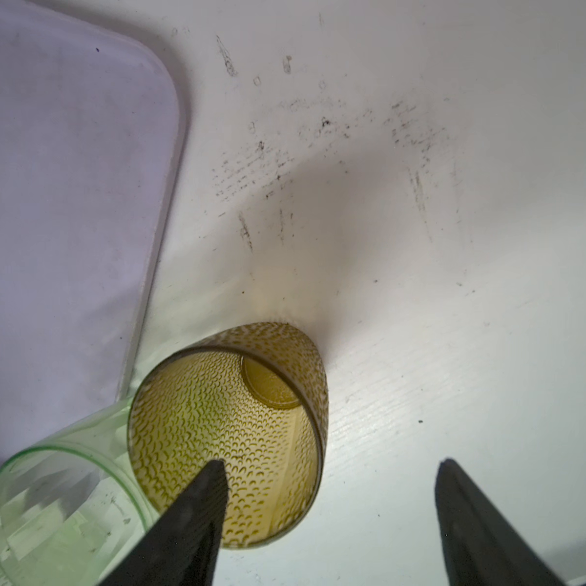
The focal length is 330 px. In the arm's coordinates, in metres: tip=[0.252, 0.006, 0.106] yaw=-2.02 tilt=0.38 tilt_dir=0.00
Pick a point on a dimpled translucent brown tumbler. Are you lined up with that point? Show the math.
Dimpled translucent brown tumbler: pixel (231, 401)
Spot straight below the gripper: (357, 360)
Gap right in the picture ~ -0.065 m
Gap up in the picture ~ -0.017 m
Picture right, in the arm's axes = (cos(yaw), sin(yaw)) = (cos(-2.02), sin(-2.02)) = (-0.434, -0.901)
Picture up, in the arm's axes = (-sin(yaw), cos(yaw)) = (0.901, -0.434)
Move = gap right * picture right + gap up * picture up = -0.065 * (-0.434, -0.901) + (-0.017) * (0.901, -0.434) = (0.013, 0.066) m
New position = tip + move = (0.252, 0.006) + (0.013, 0.066) = (0.265, 0.072) m
Distance to move = sqrt(0.013**2 + 0.066**2) = 0.067 m
Lined up (within 0.02 m)? 0.067 >= 0.02, so no
